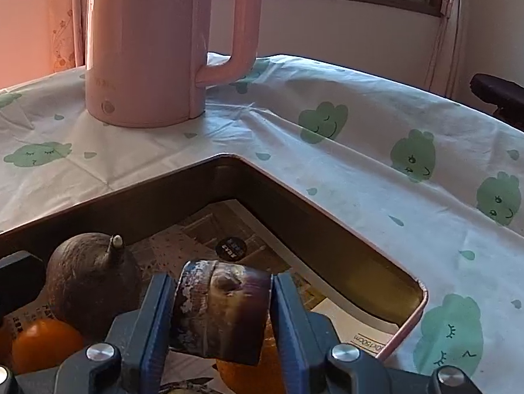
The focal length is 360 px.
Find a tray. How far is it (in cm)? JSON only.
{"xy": [156, 185], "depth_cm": 20.3}
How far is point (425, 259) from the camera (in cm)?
20.8
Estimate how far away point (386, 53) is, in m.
1.624
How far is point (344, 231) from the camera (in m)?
0.169
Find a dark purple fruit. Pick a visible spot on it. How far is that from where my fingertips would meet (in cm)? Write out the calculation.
Where the fingertips would meet: pixel (221, 289), depth ~ 12.9 cm
Dark purple fruit: pixel (221, 309), depth ~ 10.3 cm
Forward = object depth - fingertip depth = 10.3 - 12.9 = -2.6 cm
Right of the fingertips ~ 0.0 cm
Down from the fingertips ~ -0.1 cm
Distance = sqrt(forward**2 + right**2 + down**2) = sqrt((-2.6)**2 + 0.0**2 + (-0.1)**2) = 2.6 cm
